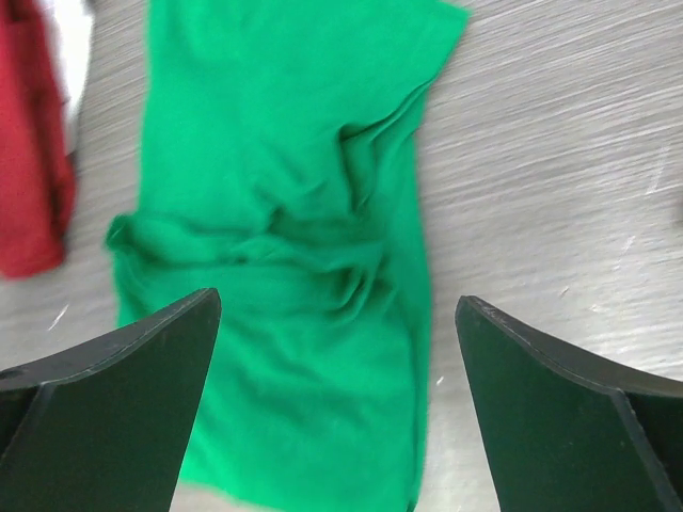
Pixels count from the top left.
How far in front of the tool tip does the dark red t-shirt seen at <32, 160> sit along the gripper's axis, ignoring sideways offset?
174 millimetres
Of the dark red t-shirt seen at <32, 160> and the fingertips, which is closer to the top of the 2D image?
the dark red t-shirt seen at <32, 160>
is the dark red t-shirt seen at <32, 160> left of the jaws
yes
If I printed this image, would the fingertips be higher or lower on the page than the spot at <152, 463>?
higher
